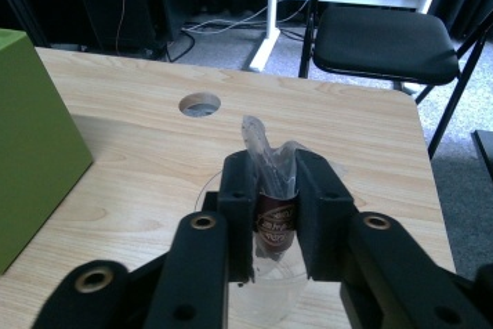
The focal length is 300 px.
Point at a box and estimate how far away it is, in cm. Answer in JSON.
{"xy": [20, 154], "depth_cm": 21.4}
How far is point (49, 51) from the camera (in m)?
0.461
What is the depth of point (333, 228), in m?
0.076
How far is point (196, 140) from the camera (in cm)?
31.6
